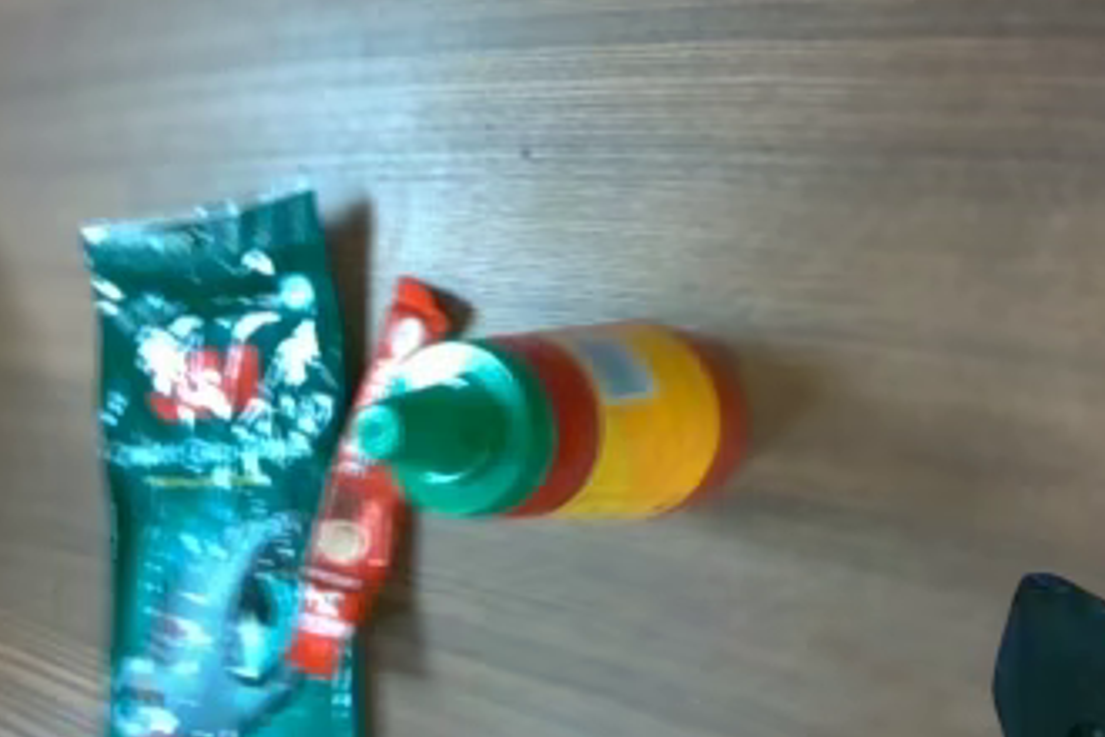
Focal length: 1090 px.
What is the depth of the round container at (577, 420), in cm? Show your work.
Physical size: about 4.7 cm
Edge pixels: (539, 332), (559, 515)
Size in pixels = sqrt((559 - 539)^2 + (515 - 332)^2) = 184 px
Depth = focal length * physical size / size in pixels = 1090 * 4.7 / 184 = 27.8 cm
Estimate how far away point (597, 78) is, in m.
0.410
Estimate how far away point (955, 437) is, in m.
0.333
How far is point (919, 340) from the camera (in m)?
0.342
